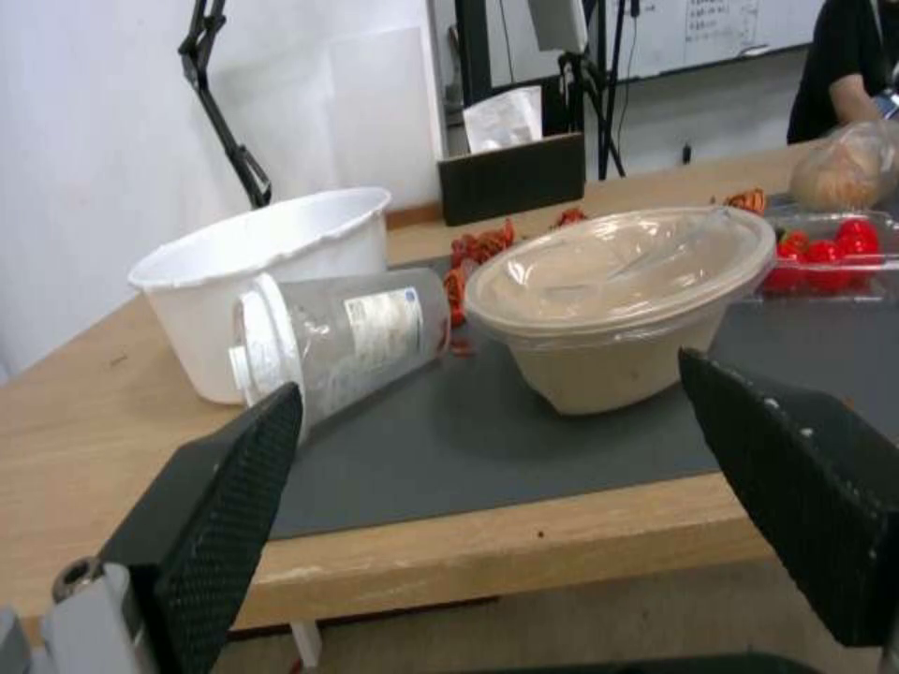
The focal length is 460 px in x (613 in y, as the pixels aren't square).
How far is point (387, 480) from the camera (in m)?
0.283
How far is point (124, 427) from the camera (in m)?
0.394
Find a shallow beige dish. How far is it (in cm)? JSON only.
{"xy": [595, 302], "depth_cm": 24.0}
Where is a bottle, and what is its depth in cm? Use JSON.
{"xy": [342, 338], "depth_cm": 30.9}
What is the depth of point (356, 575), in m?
0.239
